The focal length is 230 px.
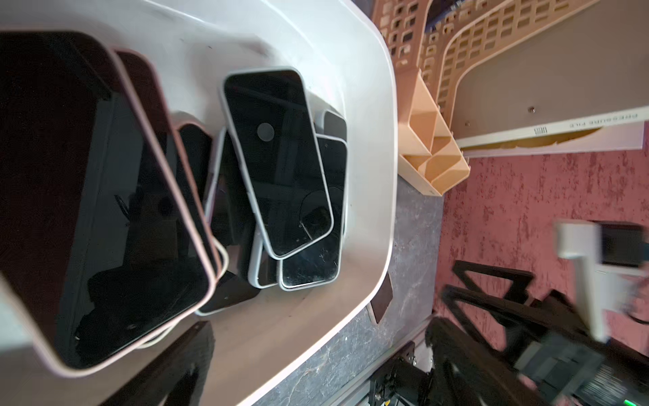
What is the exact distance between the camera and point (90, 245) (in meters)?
0.112

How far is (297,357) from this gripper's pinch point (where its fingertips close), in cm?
11.5

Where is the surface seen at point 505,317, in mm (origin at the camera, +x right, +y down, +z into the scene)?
(158, 94, 196)

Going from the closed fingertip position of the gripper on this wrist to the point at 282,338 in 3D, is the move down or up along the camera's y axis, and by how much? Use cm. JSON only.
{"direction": "down", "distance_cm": 6.3}

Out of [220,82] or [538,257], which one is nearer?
[220,82]

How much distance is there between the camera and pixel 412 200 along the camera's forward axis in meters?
0.520

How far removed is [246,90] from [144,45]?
72 millimetres

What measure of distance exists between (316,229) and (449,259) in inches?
26.02

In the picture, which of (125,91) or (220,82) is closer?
(125,91)

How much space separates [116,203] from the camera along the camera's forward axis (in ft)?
0.389

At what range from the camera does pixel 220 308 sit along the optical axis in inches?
7.69

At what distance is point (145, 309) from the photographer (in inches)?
4.88

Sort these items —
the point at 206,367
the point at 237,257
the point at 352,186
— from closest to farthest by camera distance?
the point at 206,367 → the point at 237,257 → the point at 352,186

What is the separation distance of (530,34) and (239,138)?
1.513 feet

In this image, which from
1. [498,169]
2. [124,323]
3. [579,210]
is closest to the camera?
[124,323]

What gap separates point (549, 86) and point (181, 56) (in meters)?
0.460

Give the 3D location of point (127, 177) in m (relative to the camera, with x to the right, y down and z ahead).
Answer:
(-0.104, -0.012, 0.122)

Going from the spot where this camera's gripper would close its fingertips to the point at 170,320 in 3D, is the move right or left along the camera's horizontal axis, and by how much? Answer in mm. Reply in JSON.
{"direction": "left", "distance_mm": 87}

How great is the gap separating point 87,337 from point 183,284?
4.3cm

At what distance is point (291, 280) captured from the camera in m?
0.232

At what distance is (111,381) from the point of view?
0.450 feet

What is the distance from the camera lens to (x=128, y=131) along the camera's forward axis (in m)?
0.122

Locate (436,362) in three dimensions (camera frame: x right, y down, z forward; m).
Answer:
(0.048, 0.064, 0.096)

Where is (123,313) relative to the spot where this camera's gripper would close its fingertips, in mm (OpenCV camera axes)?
(-104, 5, 23)

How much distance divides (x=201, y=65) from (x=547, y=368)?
13.89 inches

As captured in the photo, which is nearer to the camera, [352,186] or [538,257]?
[352,186]

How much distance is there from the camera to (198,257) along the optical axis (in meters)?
0.139
